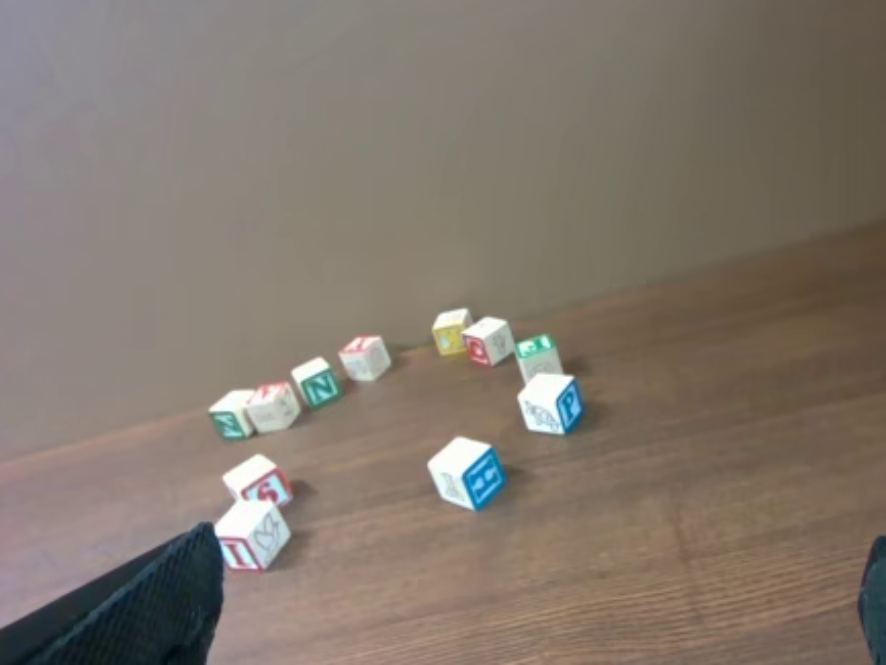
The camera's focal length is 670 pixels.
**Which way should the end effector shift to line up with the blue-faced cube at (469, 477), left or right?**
left

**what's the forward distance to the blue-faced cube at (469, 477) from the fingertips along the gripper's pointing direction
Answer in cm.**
about 24.8 cm

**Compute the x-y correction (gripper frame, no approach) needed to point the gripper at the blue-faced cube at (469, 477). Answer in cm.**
left by 4.5 cm; down by 17.5 cm

